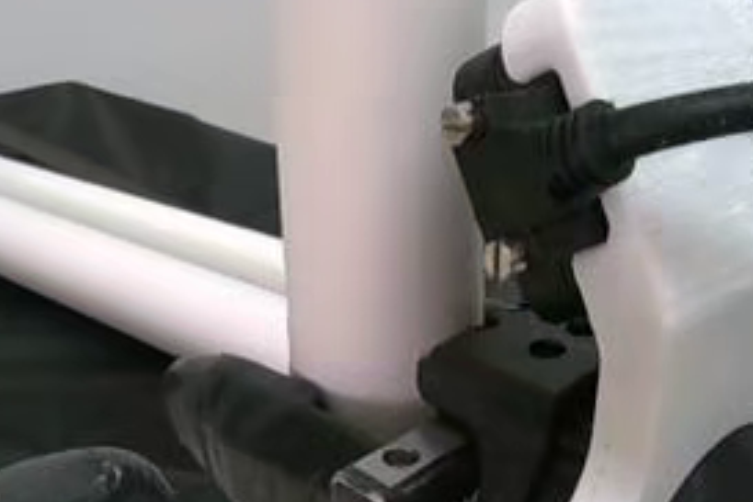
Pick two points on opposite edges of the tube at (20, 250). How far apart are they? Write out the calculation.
True span ≈ 2.8 cm
Opposite edges: (11, 278), (35, 211)
Span in pixels = sqrt((35 - 11)^2 + (278 - 211)^2) = 71 px
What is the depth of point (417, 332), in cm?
21.6
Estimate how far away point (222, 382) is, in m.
0.23
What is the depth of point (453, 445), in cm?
19.3
